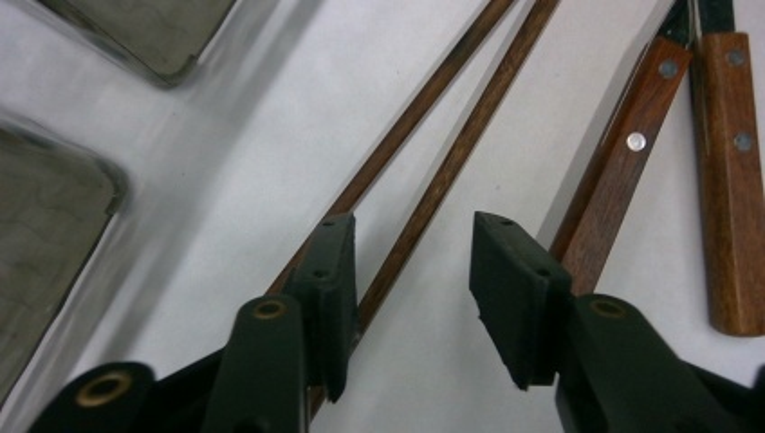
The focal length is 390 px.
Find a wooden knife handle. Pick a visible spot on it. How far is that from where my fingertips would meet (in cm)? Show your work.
Where the fingertips would meet: pixel (415, 242), depth: about 11.4 cm
Wooden knife handle: pixel (724, 92), depth: about 12.4 cm
Forward = object depth - fingertip depth = 12.4 - 11.4 = 1.0 cm
Right of the fingertips: about 10.0 cm
Down from the fingertips: about -4.7 cm
Distance = sqrt(forward^2 + right^2 + down^2) = sqrt(1.0^2 + 10.0^2 + (-4.7)^2) = 11.1 cm
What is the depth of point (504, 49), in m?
0.13
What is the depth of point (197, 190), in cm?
12.7
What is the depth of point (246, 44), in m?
0.13
